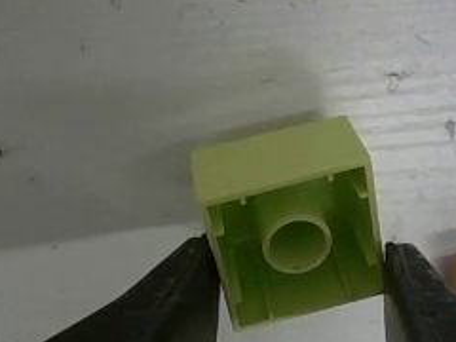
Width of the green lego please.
0.031 metres.
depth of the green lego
0.140 metres.
